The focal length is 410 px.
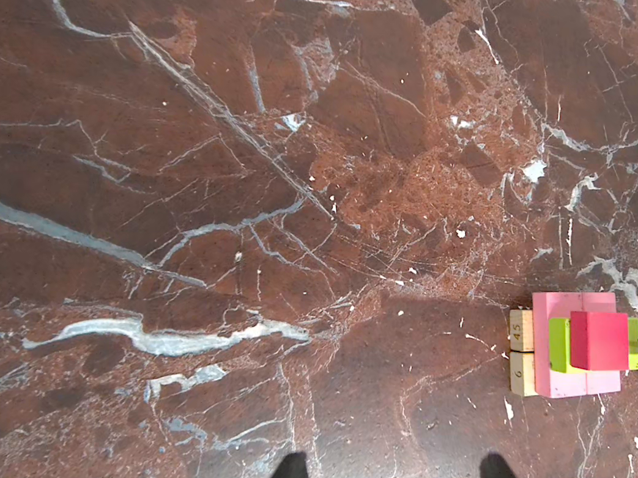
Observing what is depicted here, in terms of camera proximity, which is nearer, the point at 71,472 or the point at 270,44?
the point at 71,472

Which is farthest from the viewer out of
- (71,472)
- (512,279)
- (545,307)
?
(512,279)

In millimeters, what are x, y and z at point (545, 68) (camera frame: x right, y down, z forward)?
(175, -123, 290)

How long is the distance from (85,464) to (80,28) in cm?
19.9

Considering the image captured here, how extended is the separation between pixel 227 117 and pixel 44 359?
5.47 inches

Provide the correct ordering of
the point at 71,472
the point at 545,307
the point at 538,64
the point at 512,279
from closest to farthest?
the point at 71,472 → the point at 545,307 → the point at 512,279 → the point at 538,64

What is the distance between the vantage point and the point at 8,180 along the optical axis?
0.734 feet

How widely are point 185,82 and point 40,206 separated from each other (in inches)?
3.50

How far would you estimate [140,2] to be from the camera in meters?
0.244

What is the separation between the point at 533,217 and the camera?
27.2 centimetres

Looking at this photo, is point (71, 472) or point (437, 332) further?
point (437, 332)

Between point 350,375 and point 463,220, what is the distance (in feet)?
0.386

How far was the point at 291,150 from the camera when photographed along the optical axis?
24.8 centimetres

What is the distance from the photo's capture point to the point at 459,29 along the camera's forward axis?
27.9cm

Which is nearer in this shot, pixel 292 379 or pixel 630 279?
pixel 292 379

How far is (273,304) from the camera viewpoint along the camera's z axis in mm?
235

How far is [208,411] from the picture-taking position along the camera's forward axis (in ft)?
0.733

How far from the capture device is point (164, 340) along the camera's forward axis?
225mm

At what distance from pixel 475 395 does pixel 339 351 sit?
3.70 inches

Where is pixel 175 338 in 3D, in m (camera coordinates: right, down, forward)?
(-0.069, 0.048, 0.226)

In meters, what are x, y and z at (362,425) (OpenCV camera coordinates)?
(0.027, 0.100, 0.235)

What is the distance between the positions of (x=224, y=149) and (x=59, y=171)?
0.075m

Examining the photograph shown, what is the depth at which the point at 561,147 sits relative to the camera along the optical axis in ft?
0.930
